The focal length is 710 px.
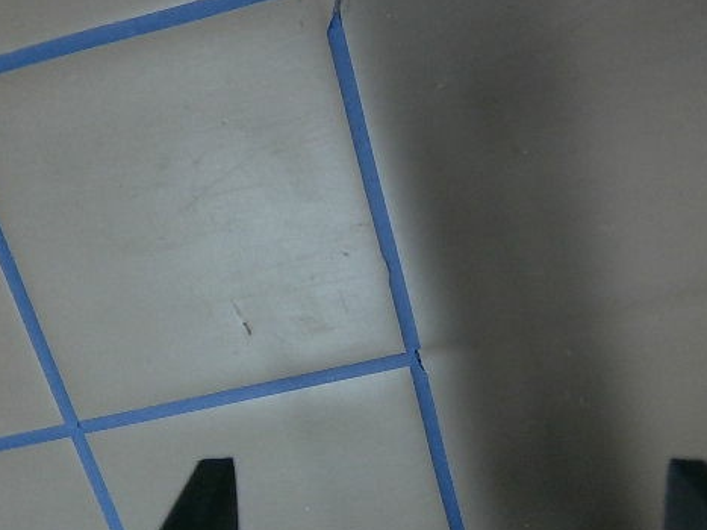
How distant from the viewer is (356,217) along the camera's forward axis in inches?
17.18

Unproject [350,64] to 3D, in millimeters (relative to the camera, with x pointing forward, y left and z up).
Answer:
(407, 2, 116)

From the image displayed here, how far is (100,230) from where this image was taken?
451mm

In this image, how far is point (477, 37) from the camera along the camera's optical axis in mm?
397

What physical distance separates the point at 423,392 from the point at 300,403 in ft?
0.271

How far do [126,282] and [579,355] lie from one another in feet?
0.968

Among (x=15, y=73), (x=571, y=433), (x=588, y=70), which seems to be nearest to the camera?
(x=588, y=70)

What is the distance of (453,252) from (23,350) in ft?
0.960

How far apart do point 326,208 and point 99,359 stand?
18.7 centimetres

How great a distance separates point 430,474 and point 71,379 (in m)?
0.252

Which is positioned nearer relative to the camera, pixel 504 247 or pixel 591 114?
pixel 591 114

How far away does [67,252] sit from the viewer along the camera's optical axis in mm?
458

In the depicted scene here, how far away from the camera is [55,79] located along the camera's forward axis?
42.3 cm

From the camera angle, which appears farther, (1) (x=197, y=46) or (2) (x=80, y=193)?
(2) (x=80, y=193)

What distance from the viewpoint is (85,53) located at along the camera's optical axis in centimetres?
41.7

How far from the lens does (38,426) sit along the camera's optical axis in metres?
0.501

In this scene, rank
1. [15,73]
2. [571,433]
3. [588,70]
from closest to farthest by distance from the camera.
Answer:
[588,70] → [15,73] → [571,433]

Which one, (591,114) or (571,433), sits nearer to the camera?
(591,114)

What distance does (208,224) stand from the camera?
1.459 ft

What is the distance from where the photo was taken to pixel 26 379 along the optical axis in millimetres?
490

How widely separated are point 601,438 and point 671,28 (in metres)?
0.264

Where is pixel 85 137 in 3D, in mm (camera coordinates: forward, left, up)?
(433, 161, 77)

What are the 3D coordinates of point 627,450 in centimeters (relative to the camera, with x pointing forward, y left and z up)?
(47.3, -18.5, -12.5)
